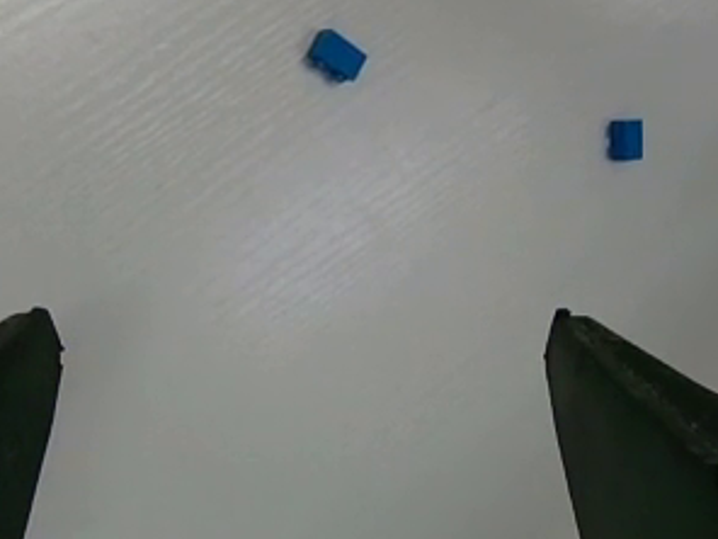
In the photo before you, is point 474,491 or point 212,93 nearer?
point 212,93

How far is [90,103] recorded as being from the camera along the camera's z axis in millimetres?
266

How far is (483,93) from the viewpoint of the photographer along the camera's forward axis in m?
0.336

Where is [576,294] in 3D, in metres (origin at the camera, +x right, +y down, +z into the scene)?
(0.084, 0.010, 0.373)

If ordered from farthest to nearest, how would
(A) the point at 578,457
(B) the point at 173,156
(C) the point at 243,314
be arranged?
(C) the point at 243,314 > (B) the point at 173,156 > (A) the point at 578,457

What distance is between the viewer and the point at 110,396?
28.4cm

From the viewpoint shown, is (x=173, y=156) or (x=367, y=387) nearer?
(x=173, y=156)

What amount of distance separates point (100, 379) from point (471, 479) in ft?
0.491

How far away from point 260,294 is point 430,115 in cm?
8.6

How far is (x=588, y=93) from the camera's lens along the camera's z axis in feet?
1.182

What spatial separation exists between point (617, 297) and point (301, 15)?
0.578ft

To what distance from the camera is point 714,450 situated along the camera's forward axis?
9.1cm

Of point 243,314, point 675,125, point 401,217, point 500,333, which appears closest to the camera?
point 243,314

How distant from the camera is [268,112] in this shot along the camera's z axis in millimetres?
295

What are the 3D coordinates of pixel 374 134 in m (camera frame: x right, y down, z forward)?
(0.005, -0.045, 0.315)

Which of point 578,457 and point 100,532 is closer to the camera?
point 578,457

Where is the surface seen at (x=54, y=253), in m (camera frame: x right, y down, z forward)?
(-0.086, -0.005, 0.268)

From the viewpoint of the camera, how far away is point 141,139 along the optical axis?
27.6cm

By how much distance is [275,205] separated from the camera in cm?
30.1

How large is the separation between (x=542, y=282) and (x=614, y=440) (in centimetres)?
24.8

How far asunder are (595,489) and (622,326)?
0.891 ft

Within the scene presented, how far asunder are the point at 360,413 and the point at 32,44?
0.161 metres

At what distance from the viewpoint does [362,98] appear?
12.24 inches
